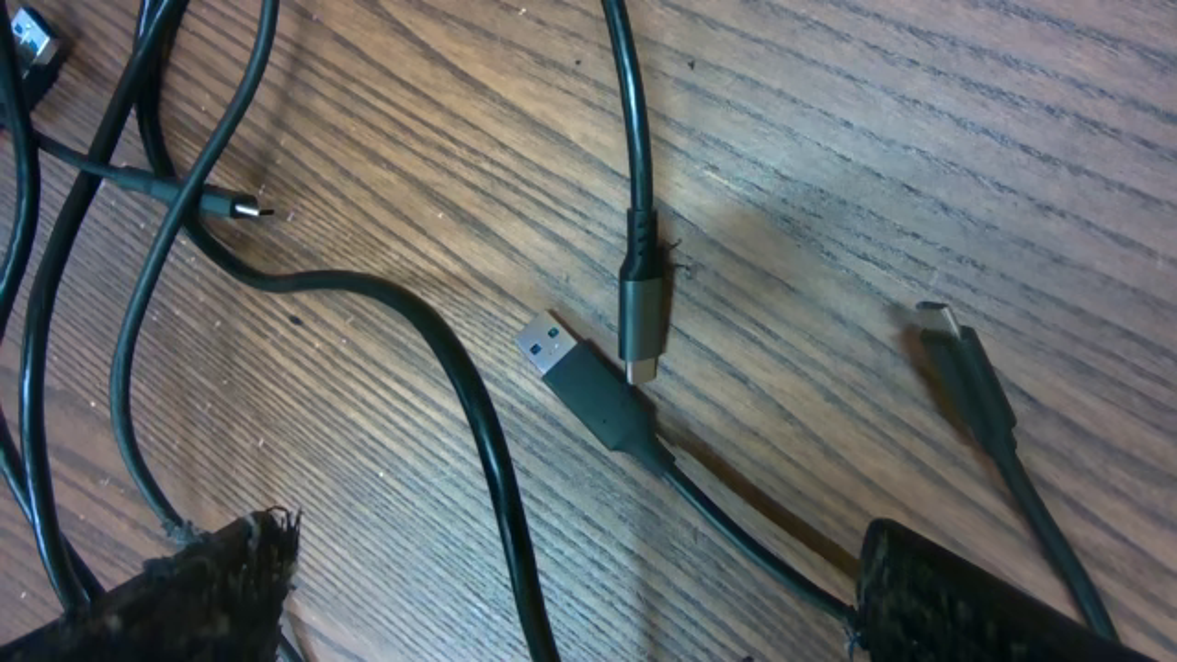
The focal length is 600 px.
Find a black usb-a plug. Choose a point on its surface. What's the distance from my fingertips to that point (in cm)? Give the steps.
Where the fingertips would meet: at (582, 547), depth ~ 9.5 cm
Black usb-a plug: at (594, 392), depth ~ 14.6 cm
Ahead = object depth - fingertip depth = 14.6 - 9.5 = 5.1 cm
Right of the fingertips ~ 0.3 cm
Down from the fingertips ~ -1.9 cm
Total distance = sqrt(ahead**2 + right**2 + down**2) = sqrt(5.1**2 + 0.3**2 + (-1.9)**2) = 5.5 cm
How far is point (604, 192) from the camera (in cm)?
15.0
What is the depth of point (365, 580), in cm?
17.7
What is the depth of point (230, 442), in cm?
18.6
